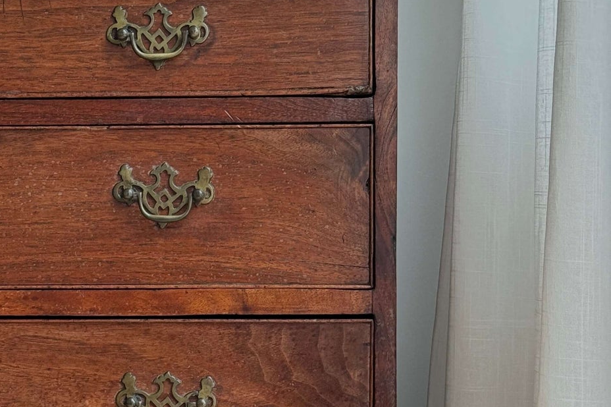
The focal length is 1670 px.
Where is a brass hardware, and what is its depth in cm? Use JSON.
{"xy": [159, 34], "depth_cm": 121.6}
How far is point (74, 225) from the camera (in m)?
1.223
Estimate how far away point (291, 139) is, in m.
1.213
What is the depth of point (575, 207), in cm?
114.1
